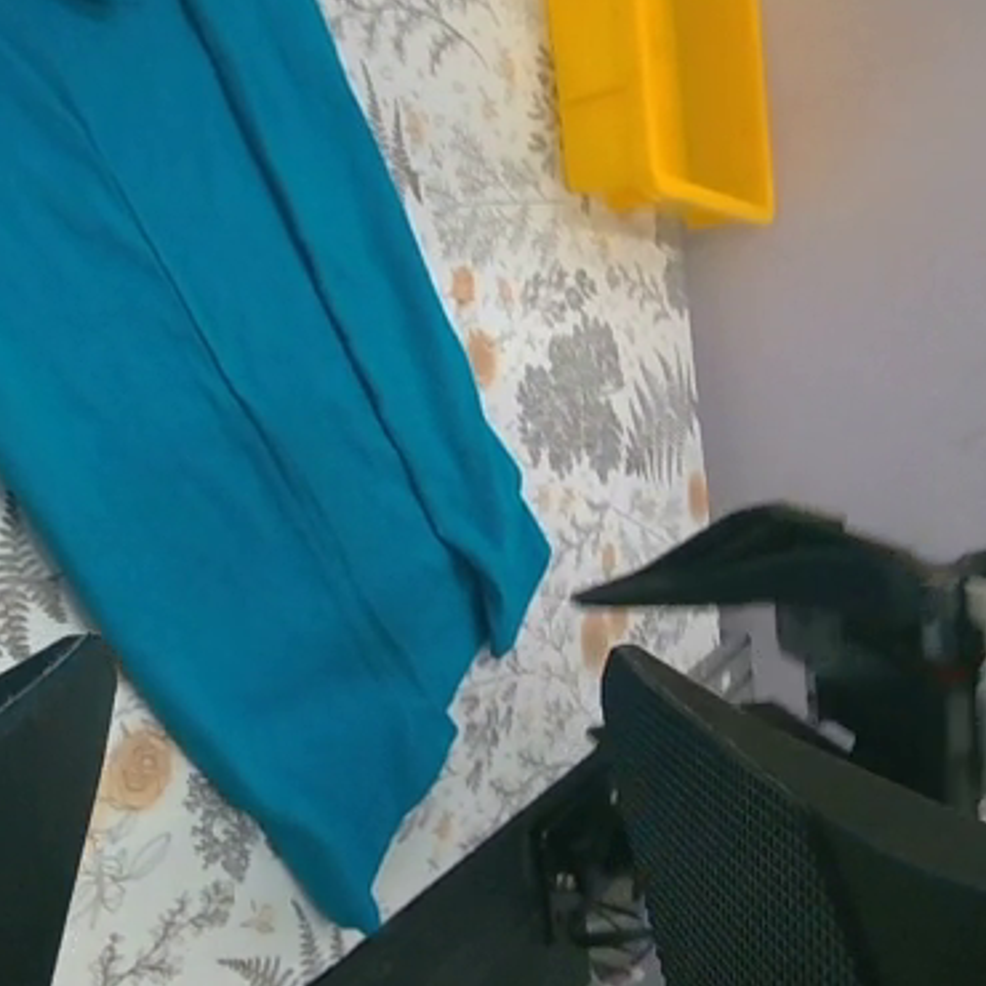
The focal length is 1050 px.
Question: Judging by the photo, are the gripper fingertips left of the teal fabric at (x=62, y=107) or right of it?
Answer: right

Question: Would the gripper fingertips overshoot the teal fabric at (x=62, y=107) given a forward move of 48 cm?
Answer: yes

